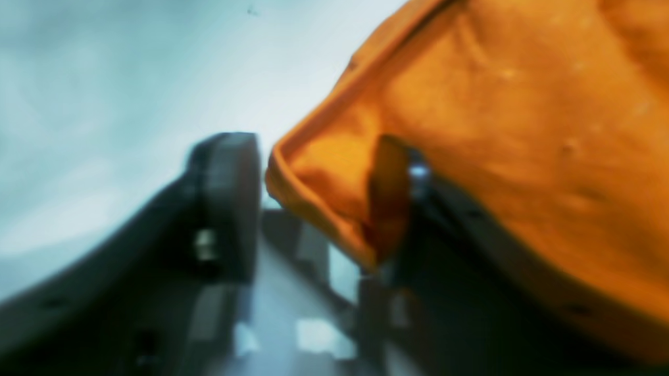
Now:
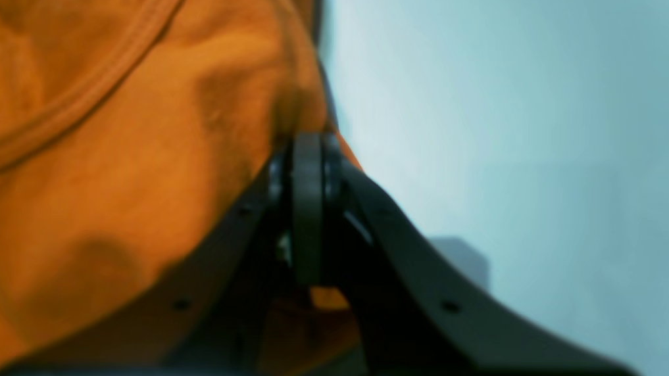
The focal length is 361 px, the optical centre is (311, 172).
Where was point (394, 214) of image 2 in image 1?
on the gripper
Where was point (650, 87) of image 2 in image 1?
out of view
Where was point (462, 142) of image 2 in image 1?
out of view
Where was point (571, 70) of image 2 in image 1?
out of view
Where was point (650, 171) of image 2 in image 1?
out of view
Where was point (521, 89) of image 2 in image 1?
out of view
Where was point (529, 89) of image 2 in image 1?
out of view
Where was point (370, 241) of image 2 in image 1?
on the gripper
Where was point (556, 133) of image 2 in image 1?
out of view
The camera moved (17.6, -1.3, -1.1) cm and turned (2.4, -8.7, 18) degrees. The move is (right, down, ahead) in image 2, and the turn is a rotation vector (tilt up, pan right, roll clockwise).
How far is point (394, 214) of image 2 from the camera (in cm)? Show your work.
Same point in image 1: it moves with the camera, so can't triangulate
Depth by eye ~ 8.3 cm
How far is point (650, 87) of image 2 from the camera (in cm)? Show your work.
Same point in image 1: out of view, so can't triangulate
Depth by eye ~ 13.9 cm
